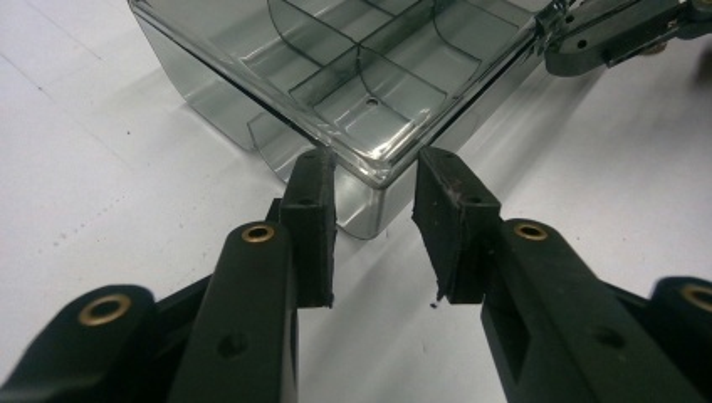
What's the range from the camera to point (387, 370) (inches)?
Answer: about 4.5 inches
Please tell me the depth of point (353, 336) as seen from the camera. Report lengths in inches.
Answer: about 4.7 inches
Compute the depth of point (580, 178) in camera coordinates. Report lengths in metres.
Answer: about 0.156 metres
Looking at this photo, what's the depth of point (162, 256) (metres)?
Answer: about 0.132 metres
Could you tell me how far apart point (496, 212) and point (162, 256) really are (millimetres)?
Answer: about 116 millimetres
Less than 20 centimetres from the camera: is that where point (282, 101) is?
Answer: yes
